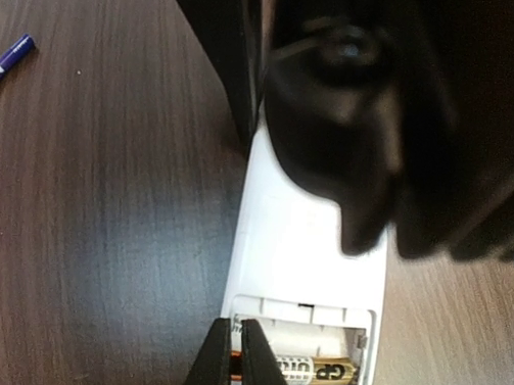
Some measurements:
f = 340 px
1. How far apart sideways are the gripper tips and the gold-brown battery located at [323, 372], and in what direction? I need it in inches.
right by 1 inch
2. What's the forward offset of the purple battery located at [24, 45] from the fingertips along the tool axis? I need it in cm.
12 centimetres
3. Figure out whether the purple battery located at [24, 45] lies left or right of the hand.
left
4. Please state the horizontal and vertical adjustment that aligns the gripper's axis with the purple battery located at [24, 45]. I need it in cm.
left by 13 centimetres; up by 8 centimetres
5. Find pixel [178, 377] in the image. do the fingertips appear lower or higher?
higher
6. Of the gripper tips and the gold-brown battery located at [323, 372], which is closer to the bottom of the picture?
the gold-brown battery located at [323, 372]
